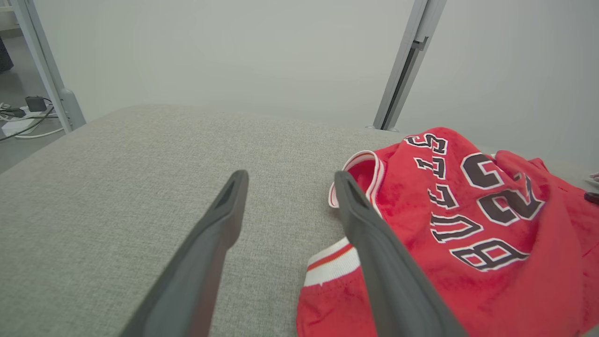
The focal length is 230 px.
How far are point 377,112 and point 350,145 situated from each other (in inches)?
16.08

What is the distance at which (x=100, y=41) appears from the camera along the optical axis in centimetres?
61.7

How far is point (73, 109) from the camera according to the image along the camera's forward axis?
0.75m

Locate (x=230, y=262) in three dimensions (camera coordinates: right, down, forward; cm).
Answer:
(-5.2, 7.6, 17.2)

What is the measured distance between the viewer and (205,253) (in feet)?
0.21

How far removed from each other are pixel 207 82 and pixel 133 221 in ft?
1.86

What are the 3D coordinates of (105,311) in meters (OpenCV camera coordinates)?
(-0.122, 0.095, 0.138)

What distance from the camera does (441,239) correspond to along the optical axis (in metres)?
0.19

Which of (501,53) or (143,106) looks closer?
(143,106)

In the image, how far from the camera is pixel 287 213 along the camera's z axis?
215 mm

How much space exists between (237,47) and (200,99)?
20.2 centimetres

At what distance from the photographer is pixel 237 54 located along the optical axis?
618 millimetres

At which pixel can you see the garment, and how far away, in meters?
(467, 234), 0.192 meters

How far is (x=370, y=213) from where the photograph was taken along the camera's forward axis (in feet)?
0.25

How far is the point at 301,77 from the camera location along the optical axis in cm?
64.2

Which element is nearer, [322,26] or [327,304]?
[327,304]

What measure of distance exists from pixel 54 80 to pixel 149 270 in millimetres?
931

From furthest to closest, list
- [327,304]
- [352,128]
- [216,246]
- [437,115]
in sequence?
[437,115] → [352,128] → [327,304] → [216,246]
